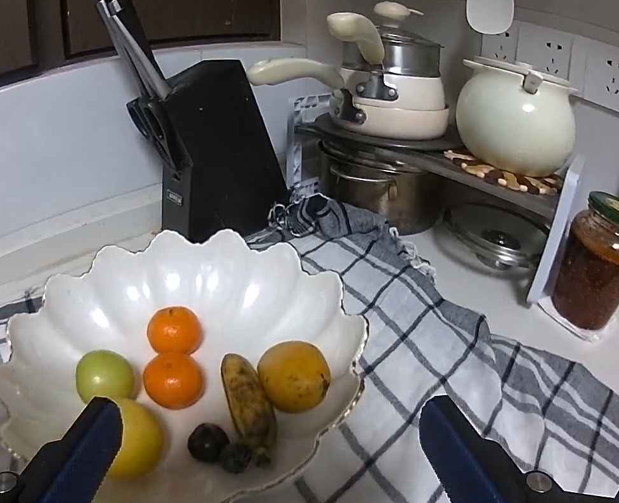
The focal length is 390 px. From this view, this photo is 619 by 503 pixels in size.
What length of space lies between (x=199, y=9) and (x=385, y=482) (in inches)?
25.57

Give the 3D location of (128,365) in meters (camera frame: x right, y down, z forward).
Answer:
(-0.134, 0.083, 0.259)

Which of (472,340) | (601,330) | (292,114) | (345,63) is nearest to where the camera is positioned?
(472,340)

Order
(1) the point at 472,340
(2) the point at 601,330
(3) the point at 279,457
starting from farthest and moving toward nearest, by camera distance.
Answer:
(2) the point at 601,330
(1) the point at 472,340
(3) the point at 279,457

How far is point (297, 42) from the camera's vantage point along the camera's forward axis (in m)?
0.606

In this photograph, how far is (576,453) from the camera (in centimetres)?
24.0

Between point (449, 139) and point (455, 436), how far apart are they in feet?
1.627

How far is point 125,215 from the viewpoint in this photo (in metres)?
0.498

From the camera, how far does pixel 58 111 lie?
39.0 centimetres

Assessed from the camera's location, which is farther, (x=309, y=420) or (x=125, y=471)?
(x=309, y=420)

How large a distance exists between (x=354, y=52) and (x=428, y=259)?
29.5cm

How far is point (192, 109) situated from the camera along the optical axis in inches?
15.53

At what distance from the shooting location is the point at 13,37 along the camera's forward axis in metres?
0.319

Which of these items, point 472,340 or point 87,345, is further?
point 472,340

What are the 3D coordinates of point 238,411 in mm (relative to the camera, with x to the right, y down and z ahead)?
(-48, 109, 248)

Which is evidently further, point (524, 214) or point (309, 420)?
point (524, 214)

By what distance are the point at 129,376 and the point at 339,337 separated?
0.532 feet

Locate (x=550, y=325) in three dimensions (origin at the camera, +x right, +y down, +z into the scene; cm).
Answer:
(28.6, 7.9, 39.3)

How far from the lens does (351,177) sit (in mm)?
516

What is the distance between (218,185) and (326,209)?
5.70 inches

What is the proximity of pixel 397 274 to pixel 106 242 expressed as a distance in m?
0.386

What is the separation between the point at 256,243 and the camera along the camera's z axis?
0.508 metres

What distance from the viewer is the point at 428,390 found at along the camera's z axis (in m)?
0.305
